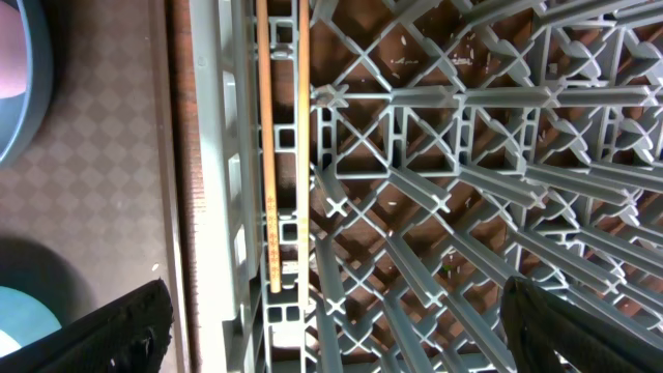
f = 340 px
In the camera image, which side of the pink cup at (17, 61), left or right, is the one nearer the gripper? Right.
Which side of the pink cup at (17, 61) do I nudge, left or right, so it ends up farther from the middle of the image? Right.
